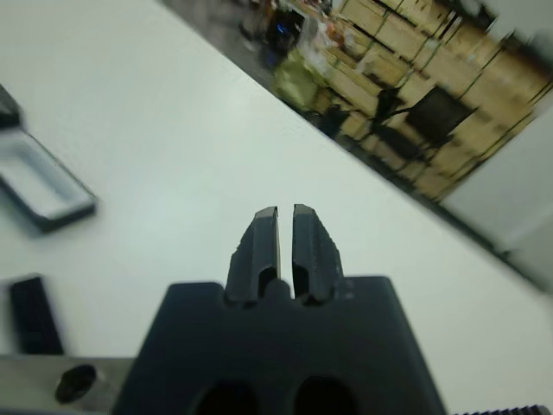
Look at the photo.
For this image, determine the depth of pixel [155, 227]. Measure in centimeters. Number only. 26.9
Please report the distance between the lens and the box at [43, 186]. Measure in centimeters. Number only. 23.9
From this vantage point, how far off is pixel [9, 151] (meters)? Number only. 0.237
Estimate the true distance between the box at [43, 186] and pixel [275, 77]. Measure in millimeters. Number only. 2560
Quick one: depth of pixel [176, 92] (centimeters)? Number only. 45.7
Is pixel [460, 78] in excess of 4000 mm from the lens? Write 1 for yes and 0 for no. 0
